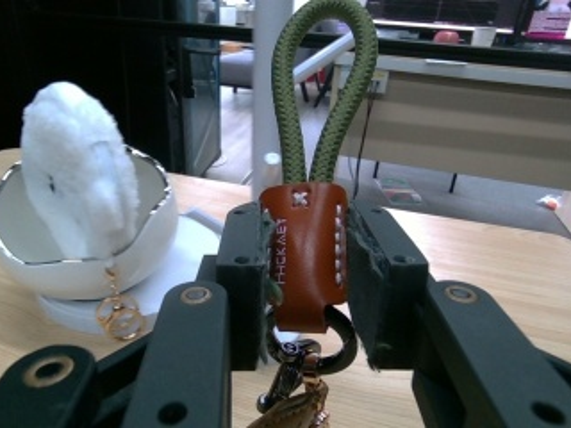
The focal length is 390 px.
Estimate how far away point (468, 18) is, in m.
1.519
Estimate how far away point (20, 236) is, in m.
0.304
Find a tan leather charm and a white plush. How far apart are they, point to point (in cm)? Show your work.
Tan leather charm: pixel (307, 205), depth ≈ 9.5 cm
White plush: pixel (79, 170), depth ≈ 23.4 cm
Difference in the image plane ≈ 12.8 cm
Depth difference = 23.4 - 9.5 = 13.9 cm
Distance = sqrt(difference in the image plane^2 + depth difference^2) = sqrt(12.8^2 + 13.9^2) = 18.9 cm
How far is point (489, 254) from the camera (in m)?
0.418
